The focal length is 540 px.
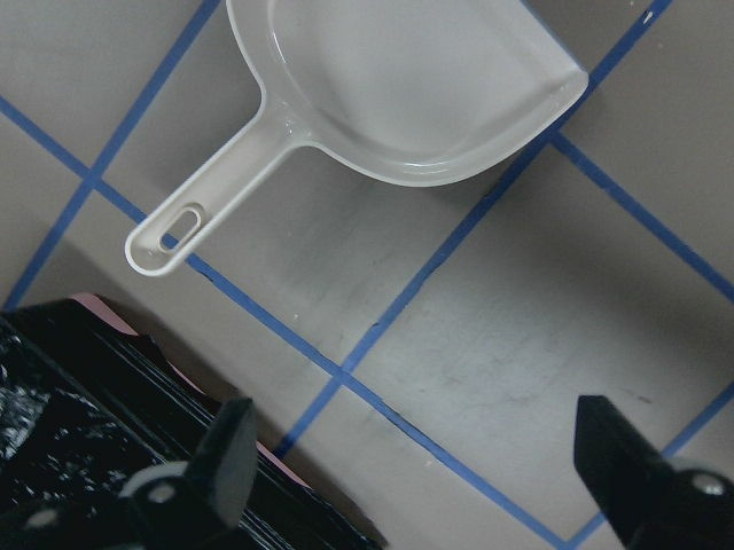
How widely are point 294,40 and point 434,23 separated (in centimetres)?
9.6

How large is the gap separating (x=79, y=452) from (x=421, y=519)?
27.3cm

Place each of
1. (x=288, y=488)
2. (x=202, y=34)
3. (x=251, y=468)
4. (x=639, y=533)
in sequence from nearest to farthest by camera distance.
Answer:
(x=639, y=533) → (x=251, y=468) → (x=202, y=34) → (x=288, y=488)

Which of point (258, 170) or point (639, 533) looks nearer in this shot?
point (639, 533)

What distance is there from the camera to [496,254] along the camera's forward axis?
0.396 meters

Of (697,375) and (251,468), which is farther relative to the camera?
(697,375)

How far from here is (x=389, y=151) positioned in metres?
0.384

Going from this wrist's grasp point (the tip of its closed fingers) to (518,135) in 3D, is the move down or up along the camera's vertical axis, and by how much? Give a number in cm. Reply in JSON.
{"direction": "up", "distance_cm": 13.0}

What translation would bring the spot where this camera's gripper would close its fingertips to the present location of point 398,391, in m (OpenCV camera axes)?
(0.006, 0.054, 0.261)

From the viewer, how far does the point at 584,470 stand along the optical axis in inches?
5.40

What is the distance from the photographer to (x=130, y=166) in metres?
0.396

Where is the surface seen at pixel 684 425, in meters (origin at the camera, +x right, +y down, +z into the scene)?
(0.239, 0.118, 0.414)

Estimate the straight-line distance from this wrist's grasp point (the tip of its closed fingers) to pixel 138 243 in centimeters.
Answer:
22.2

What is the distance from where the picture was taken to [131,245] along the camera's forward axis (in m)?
0.306

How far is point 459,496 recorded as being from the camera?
1.431ft

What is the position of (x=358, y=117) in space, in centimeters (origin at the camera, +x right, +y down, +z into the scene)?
(-1.3, -11.1, 37.9)

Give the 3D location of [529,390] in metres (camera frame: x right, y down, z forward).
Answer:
(0.118, 0.090, 0.415)

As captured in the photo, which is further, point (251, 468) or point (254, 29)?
point (254, 29)

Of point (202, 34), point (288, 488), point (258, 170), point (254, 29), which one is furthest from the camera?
point (288, 488)

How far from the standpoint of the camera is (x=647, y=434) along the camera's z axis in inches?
16.42

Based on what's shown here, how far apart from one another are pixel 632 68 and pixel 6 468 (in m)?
0.542

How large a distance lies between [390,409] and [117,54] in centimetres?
33.2

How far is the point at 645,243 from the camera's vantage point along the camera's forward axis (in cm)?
38.8

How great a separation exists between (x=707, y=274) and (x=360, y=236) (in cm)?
25.5

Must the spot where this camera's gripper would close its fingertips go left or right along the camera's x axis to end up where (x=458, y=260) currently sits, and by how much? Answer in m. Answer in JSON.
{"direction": "right", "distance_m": 0.049}

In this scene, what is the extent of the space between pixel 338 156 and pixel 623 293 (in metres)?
0.234

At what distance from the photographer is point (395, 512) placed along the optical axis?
442 mm
